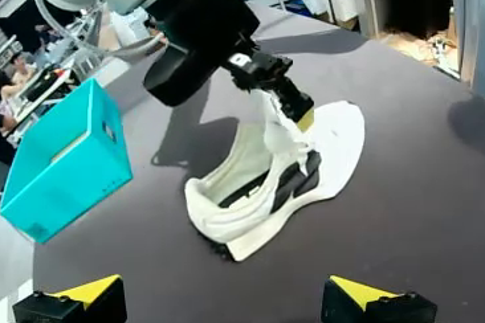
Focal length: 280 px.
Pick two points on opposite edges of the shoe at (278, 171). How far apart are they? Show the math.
Real size ≈ 13.1 cm
Endpoints: (245, 123), (303, 205)
Size in pixels = √((303 - 245)² + (205 - 123)²) = 100 px
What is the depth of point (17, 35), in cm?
436.7
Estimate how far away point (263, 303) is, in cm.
31.4
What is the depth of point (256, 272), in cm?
34.4
